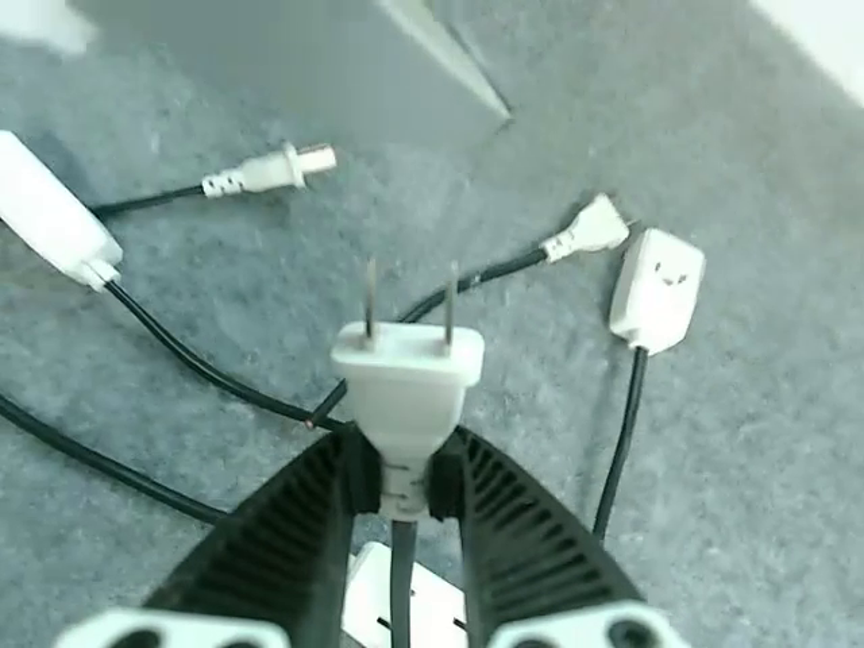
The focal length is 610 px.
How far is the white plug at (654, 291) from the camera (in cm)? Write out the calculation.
True size ≈ 3.2 cm
Opposite edges: (619, 280), (694, 304)
Size in the image = √((694 - 619)² + (304 - 280)²) = 79 px
Depth = focal length × true size / size in the image = 610 × 3.2 / 79 = 24.7 cm
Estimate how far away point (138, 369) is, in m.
0.217
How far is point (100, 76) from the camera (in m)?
0.248
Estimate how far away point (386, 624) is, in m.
0.195
